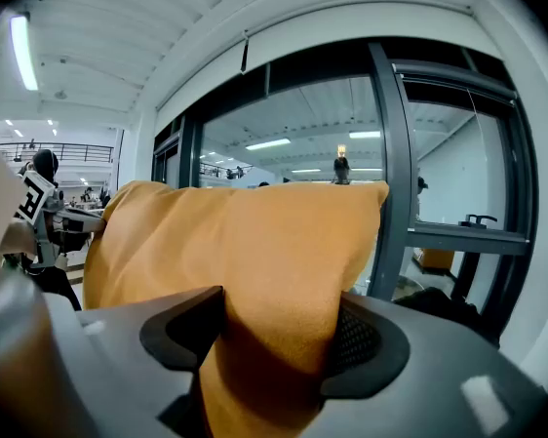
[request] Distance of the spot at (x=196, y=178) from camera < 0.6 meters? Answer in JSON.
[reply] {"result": false}
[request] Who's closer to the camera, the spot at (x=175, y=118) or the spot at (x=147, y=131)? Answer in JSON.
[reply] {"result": "spot at (x=175, y=118)"}
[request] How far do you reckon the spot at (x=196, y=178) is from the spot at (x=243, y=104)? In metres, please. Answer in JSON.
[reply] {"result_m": 0.86}
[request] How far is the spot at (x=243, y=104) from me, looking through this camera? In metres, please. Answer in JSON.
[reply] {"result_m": 1.17}
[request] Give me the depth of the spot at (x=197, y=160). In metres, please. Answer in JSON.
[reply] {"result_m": 1.41}
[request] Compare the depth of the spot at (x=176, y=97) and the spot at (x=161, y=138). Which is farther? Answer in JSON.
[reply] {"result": "spot at (x=161, y=138)"}
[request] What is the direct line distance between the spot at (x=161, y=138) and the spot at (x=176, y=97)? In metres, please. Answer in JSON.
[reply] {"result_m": 0.73}
